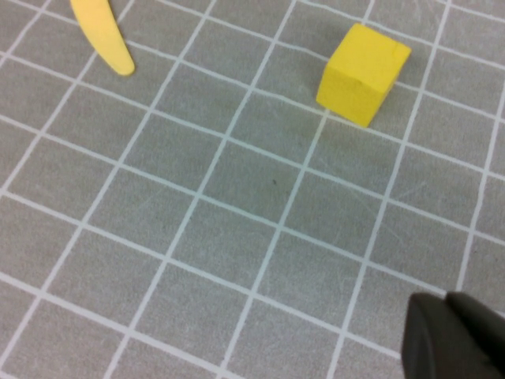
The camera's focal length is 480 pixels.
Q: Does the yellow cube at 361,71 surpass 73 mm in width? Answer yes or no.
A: No.
